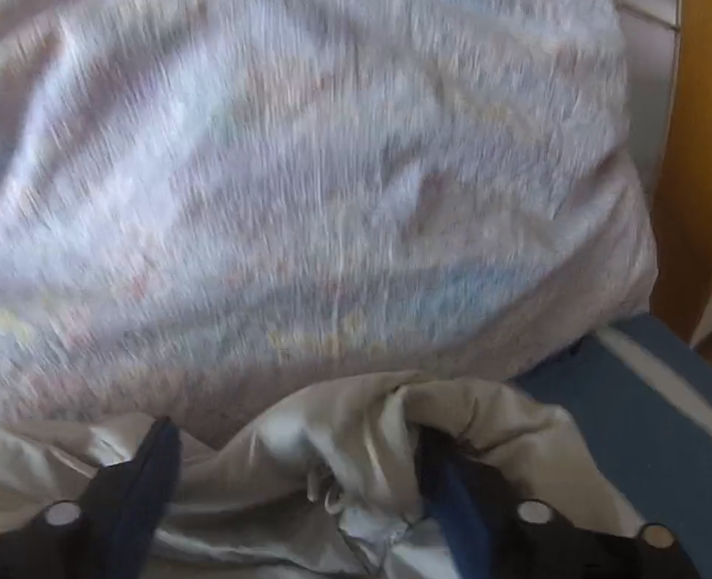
The camera's distance to point <648, 74> comes out to 90.7 cm.
The distance from point <302, 107> to point <482, 523> is 15.5 cm.
The range from the camera to point <158, 207> is 16.3 cm.
